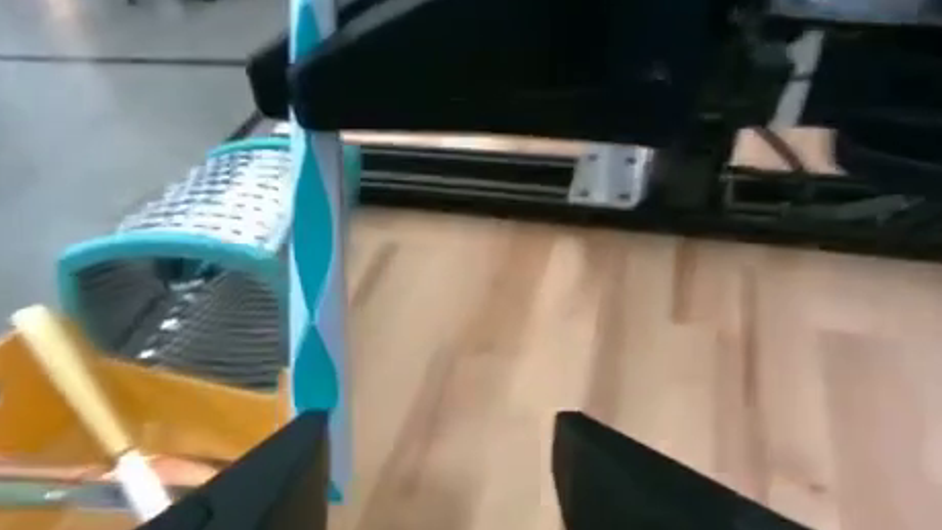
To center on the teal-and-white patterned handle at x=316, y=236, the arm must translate left.
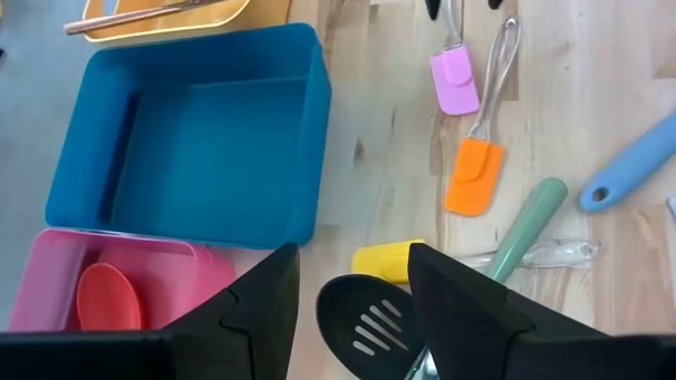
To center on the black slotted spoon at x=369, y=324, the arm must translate right.
